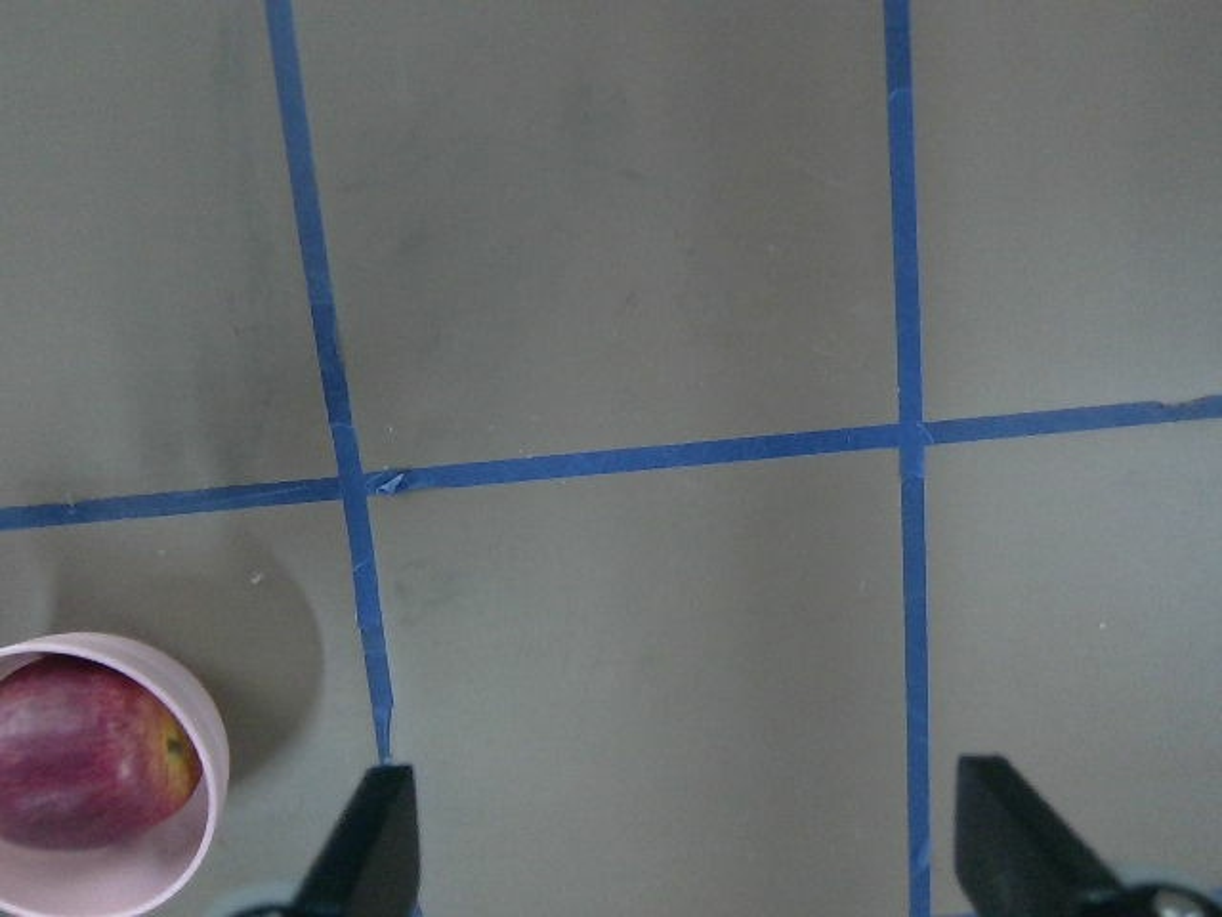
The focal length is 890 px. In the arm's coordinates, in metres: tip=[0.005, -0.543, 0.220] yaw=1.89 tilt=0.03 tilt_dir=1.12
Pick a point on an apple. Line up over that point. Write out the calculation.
Apple: pixel (100, 763)
Spot straight below the gripper: (637, 535)
Offset right in the picture ≈ -0.200 m
Offset up in the picture ≈ -0.068 m
Picture right, in the arm's axes = (cos(yaw), sin(yaw)) = (cos(1.89), sin(1.89)) = (-0.314, 0.949)
Picture up, in the arm's axes = (-sin(yaw), cos(yaw)) = (-0.949, -0.314)
Move = offset right × picture right + offset up × picture up = -0.200 × (-0.314, 0.949) + (-0.068) × (-0.949, -0.314) = (0.127, -0.168) m
Goal = tip + move = (0.005, -0.543) + (0.127, -0.168) = (0.132, -0.711) m
Distance to move = √(0.127² + (-0.168)²) = 0.211 m
Lined up to begin with (within 0.02 m)? 0.211 ≥ 0.02, so no
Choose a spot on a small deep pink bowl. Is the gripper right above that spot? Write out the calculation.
Small deep pink bowl: pixel (121, 879)
Spot straight below the gripper: (637, 535)
Offset right in the picture ≈ -0.214 m
Offset up in the picture ≈ -0.131 m
Picture right, in the arm's axes = (cos(yaw), sin(yaw)) = (cos(1.89), sin(1.89)) = (-0.314, 0.949)
Picture up, in the arm's axes = (-sin(yaw), cos(yaw)) = (-0.949, -0.314)
Move = offset right × picture right + offset up × picture up = -0.214 × (-0.314, 0.949) + (-0.131) × (-0.949, -0.314) = (0.192, -0.162) m
Goal = tip + move = (0.005, -0.543) + (0.192, -0.162) = (0.197, -0.705) m
Distance to move = √(0.192² + (-0.162)²) = 0.251 m
Lined up (within 0.02 m)? 0.251 ≥ 0.02, so no
